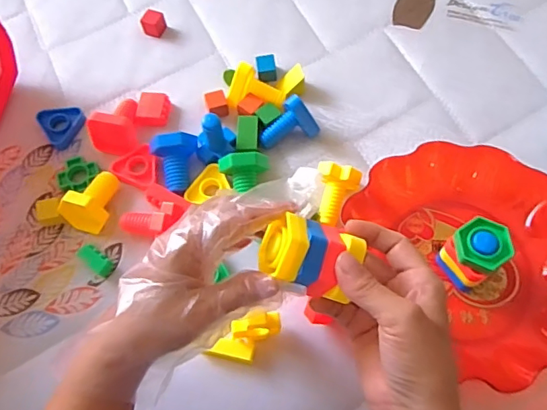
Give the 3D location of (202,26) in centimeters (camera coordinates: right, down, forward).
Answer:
(-8.0, -20.2, 56.7)

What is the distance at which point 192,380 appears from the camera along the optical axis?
410 millimetres

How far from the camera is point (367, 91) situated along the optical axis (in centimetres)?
52.8

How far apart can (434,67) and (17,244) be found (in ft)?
1.490

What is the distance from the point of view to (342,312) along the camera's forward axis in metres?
0.345

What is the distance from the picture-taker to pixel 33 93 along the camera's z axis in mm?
531

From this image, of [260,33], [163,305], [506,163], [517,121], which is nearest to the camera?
[163,305]

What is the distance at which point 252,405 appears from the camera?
15.95 inches

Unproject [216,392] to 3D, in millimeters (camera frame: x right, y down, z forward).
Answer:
(-46, 152, 409)

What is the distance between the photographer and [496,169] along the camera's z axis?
45.7cm

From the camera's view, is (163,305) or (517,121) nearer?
(163,305)

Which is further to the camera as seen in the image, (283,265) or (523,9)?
(523,9)

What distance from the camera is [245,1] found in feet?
1.898

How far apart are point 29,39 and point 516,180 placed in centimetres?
52.9

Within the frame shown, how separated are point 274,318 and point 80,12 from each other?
423 millimetres

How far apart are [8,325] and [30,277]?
4.5 centimetres

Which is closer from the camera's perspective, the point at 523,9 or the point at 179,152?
the point at 179,152

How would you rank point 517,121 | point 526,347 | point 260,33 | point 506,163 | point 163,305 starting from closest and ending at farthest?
1. point 163,305
2. point 526,347
3. point 506,163
4. point 517,121
5. point 260,33

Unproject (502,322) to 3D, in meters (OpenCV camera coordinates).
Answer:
(0.192, 0.099, 0.422)

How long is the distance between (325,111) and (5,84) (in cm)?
33.7

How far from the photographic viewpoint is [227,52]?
55.4cm

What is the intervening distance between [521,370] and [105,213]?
0.370 metres

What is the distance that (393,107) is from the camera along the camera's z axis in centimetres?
52.0
